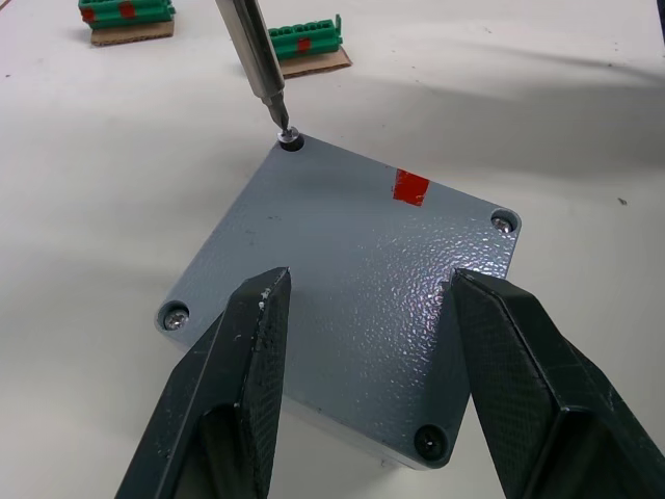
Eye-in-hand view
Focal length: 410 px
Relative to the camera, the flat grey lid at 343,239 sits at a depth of 10.9 centimeters.
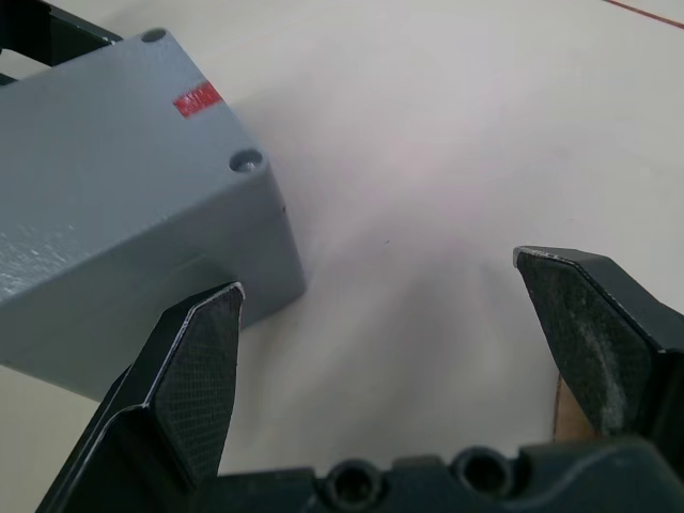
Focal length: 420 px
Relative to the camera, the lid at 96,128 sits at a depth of 9.4 centimeters.
